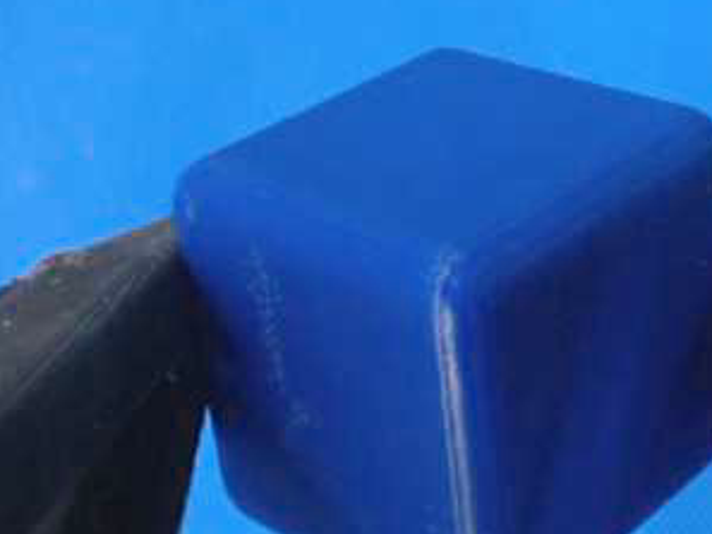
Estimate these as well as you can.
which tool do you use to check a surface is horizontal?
a spirit level
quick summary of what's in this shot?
A dark blue cube with rounded edges sits in front of a bright blue background, with a black piece, likely a gripper finger, touching its left side.
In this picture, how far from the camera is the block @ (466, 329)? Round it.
The range from the camera to the block @ (466, 329) is 12 cm.
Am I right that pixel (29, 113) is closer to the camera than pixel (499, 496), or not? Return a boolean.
false
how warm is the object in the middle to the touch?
Can't tell its temperature from a photo.
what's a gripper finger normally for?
grasping and holding things
